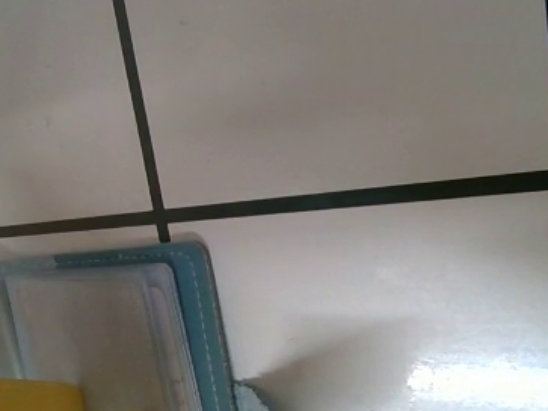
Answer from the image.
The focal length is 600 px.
What is the depth value of the spot at pixel x=423, y=228, in cm? Digits only.

13.2

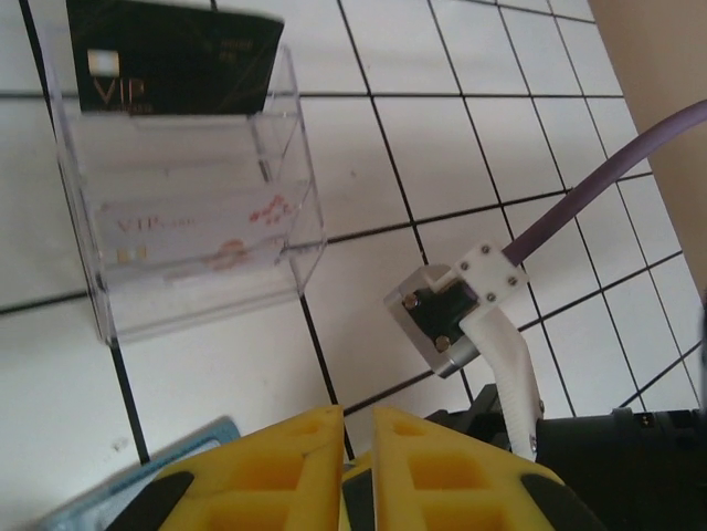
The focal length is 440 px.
What is the depth value of the spot at pixel x=109, y=506, in cm? Digits only.

18.7

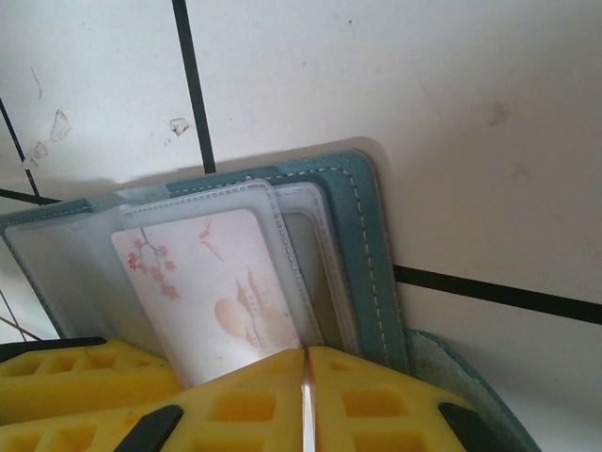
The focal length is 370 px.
What is the depth value of the spot at pixel x=551, y=317, in cm? Digits only.

6.6

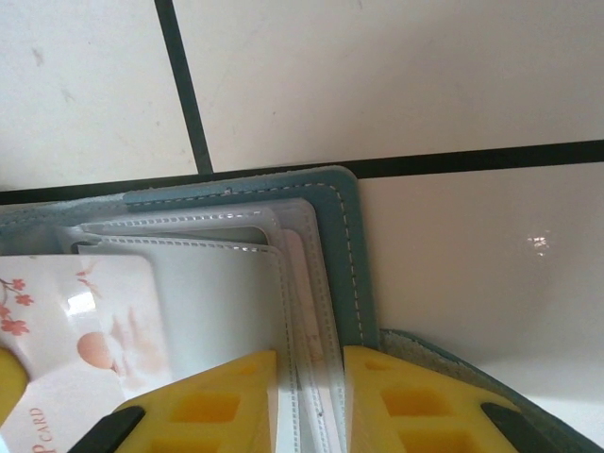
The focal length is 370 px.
What is the depth value of the spot at pixel x=352, y=96, in cm? Digits only.

7.1

